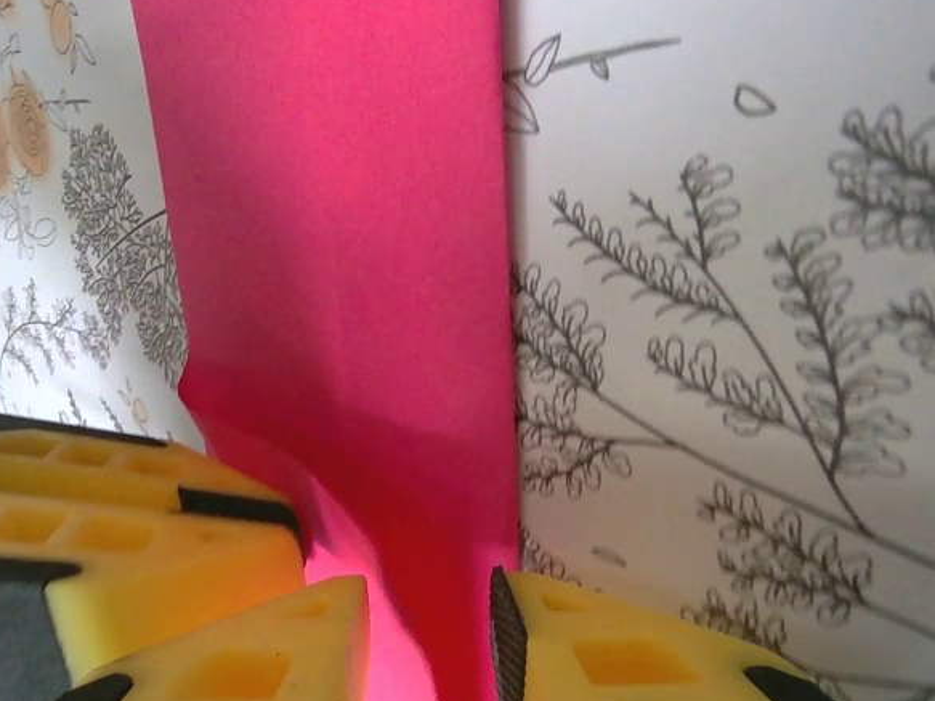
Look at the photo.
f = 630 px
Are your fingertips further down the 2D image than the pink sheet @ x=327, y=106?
Yes
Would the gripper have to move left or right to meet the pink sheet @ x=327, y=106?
Left
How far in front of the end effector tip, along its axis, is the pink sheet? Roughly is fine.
4 cm
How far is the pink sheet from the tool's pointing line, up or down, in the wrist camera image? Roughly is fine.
7 cm up
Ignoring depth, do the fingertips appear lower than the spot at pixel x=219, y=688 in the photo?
No
